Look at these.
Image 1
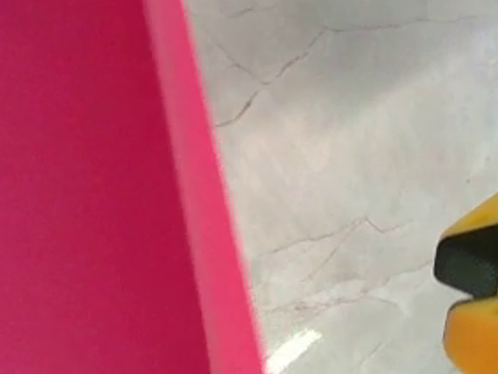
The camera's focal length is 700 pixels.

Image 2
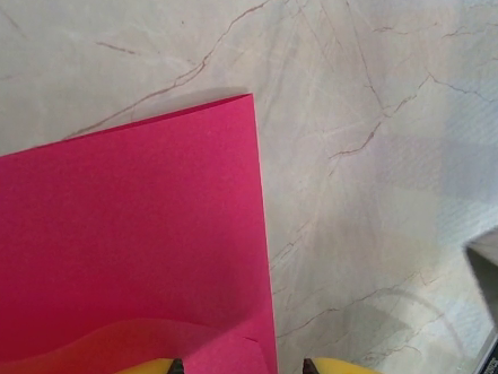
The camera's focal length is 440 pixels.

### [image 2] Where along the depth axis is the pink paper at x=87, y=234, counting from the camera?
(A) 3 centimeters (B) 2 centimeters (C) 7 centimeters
(C)

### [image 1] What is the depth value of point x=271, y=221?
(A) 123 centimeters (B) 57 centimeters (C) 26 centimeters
(C)

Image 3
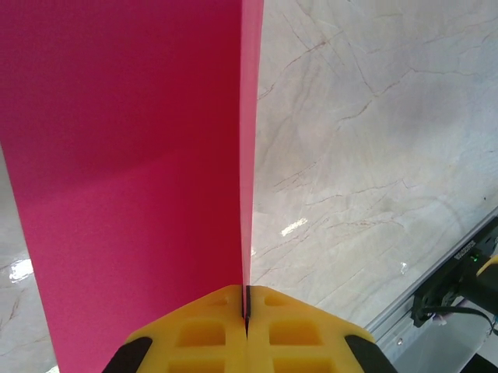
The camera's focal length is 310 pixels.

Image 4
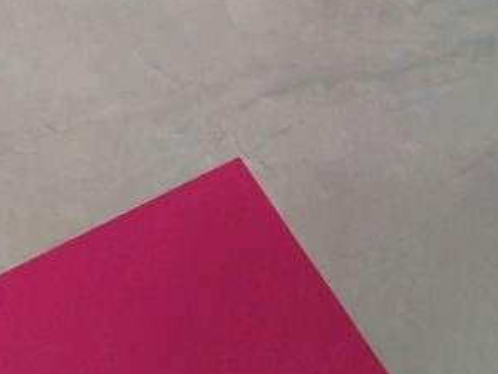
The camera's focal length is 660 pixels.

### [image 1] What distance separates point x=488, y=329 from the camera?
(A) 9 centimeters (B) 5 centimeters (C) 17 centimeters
(C)

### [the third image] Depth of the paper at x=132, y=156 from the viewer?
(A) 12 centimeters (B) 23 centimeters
(A)

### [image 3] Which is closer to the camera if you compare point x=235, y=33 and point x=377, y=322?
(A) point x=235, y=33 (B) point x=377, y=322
(A)

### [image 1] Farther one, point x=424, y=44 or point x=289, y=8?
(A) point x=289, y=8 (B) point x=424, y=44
(B)

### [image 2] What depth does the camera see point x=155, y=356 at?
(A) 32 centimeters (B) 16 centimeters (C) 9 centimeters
(C)

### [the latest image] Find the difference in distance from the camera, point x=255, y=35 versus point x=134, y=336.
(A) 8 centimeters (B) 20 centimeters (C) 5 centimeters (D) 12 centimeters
(A)

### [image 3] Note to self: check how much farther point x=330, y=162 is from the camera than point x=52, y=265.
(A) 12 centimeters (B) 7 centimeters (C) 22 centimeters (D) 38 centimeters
(B)

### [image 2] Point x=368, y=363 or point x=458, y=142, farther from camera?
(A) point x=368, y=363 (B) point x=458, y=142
(B)

